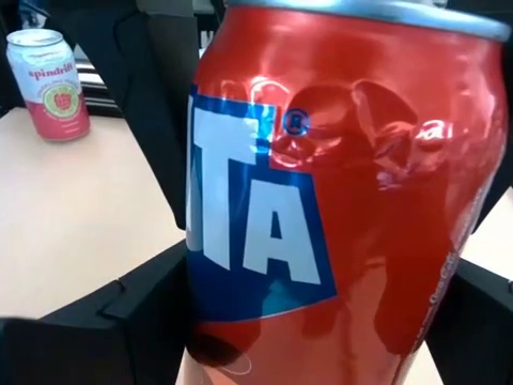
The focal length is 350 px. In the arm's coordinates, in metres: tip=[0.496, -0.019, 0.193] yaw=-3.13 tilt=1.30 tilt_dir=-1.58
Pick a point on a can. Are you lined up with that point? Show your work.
Can: pixel (42, 59)
Spot straight below the gripper: below the picture
Offset right in the picture ≈ -0.267 m
Offset up in the picture ≈ 0.322 m
Picture right, in the arm's axes = (cos(yaw), sin(yaw)) = (cos(-3.13), sin(-3.13)) = (-1.000, -0.012)
Picture up, in the arm's axes = (-sin(yaw), cos(yaw)) = (0.012, -1.000)
Move = offset right × picture right + offset up × picture up = -0.267 × (-1.000, -0.012) + 0.322 × (0.012, -1.000) = (0.271, -0.319) m
Goal = tip + move = (0.496, -0.019) + (0.271, -0.319) = (0.767, -0.338) m
Length of the move = √(0.271² + (-0.319)²) = 0.419 m
Lined up (within 0.02 m)? 0.419 ≥ 0.02, so no
